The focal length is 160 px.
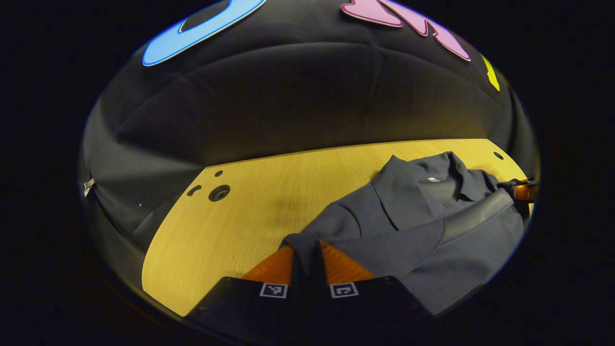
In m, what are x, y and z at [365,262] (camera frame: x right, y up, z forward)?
(0.058, -0.095, 0.121)

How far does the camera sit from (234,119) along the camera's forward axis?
0.26 m

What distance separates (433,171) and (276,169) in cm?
31.2

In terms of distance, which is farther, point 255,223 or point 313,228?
point 255,223

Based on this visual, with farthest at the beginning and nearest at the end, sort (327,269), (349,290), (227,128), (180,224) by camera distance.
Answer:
(227,128) → (180,224) → (327,269) → (349,290)

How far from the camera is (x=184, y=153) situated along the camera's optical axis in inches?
12.58

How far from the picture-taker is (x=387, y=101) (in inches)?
9.17

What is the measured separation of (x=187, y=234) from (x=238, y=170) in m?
0.20

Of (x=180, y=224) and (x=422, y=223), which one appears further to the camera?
(x=180, y=224)

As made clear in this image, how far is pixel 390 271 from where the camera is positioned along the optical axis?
4.19 inches

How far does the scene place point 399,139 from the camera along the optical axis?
32.0 cm

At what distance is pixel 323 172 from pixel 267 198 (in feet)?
0.37

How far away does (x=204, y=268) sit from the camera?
0.13 meters

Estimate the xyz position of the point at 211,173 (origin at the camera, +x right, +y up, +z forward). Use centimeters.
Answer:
(-25.2, 0.8, 35.0)

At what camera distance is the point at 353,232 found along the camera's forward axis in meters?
0.16

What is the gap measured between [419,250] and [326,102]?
28.9 centimetres

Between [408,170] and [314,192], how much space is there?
0.548ft

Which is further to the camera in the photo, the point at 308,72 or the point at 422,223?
the point at 308,72

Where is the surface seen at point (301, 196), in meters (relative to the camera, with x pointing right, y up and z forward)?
(-0.009, -0.035, 0.237)

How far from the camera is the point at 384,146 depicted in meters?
0.32

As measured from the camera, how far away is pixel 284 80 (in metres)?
0.20

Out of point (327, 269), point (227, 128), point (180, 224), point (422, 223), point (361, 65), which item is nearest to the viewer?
point (327, 269)
